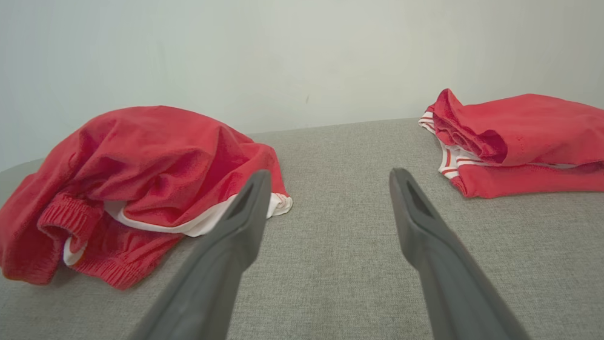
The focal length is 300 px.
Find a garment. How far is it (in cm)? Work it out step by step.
Position in the image: (137, 182)
Opposite edges: (92, 119), (160, 260)
Apparent size = √((160 − 92)² + (260 − 119)²) = 157 px
Physical size ≈ 11.8 cm
Depth = focal length × physical size / apparent size = 300 × 11.8 / 157 = 22.5 cm
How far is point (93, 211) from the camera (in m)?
0.212
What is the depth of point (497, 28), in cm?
51.7
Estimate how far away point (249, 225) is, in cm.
8.4
